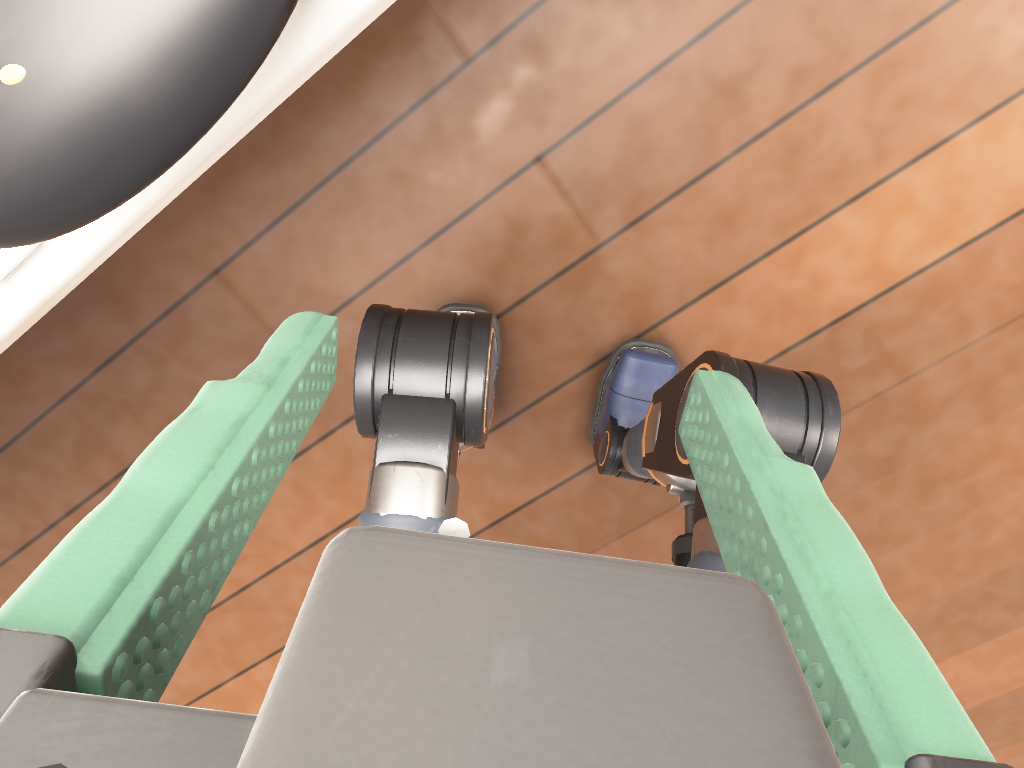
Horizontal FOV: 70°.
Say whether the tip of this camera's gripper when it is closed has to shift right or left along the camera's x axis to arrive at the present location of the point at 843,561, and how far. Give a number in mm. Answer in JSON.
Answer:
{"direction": "right", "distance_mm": 48}

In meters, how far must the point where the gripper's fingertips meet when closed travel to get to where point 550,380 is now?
0.894

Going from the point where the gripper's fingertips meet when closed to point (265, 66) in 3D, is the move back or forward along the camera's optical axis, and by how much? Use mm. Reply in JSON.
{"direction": "forward", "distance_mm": 31}

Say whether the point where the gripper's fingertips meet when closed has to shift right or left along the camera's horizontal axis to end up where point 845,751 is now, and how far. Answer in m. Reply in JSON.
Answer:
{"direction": "right", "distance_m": 0.038}

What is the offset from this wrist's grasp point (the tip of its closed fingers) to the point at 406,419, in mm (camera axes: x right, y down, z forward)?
(-81, 29, 388)

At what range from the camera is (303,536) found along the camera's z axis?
3.940ft

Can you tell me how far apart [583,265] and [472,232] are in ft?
0.509

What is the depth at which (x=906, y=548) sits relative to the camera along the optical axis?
1.178 metres

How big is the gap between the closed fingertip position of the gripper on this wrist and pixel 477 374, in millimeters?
390

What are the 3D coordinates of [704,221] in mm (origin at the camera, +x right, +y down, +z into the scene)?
(251, -212, 951)

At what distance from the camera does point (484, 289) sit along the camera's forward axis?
1.001m

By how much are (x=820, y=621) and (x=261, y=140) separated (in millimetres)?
960

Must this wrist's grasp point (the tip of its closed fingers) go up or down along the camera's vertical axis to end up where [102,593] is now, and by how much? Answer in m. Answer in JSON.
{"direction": "down", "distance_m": 0.025}

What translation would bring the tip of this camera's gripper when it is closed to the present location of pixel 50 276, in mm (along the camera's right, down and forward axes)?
(-147, -32, 62)

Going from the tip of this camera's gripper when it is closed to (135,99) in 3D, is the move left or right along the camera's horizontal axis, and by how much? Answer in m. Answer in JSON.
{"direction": "left", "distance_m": 0.081}

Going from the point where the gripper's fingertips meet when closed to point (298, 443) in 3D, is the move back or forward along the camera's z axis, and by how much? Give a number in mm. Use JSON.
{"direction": "back", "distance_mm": 29}

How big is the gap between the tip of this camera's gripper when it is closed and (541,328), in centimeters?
86.0

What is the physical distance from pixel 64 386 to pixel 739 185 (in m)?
1.003

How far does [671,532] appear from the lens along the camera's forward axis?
1177 mm

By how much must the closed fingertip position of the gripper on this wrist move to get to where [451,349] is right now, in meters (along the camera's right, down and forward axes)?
(-0.047, -0.025, 0.398)
